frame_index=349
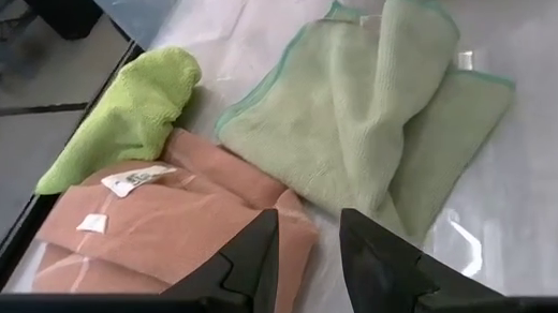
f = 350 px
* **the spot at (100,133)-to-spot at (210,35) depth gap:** 129 mm.
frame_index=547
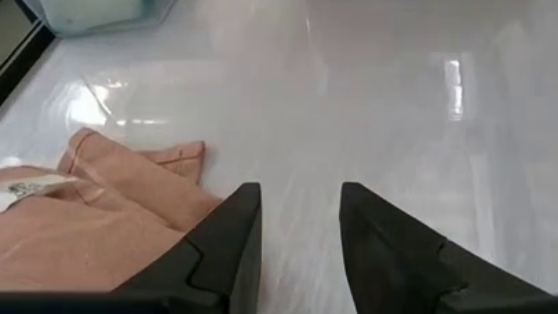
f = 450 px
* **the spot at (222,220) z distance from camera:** 82 mm.
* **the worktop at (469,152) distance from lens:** 256 mm.
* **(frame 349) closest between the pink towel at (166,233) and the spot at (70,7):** The pink towel at (166,233).
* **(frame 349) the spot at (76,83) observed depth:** 2715 mm.
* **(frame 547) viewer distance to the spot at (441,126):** 271 mm.
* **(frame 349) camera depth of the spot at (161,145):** 325 mm.
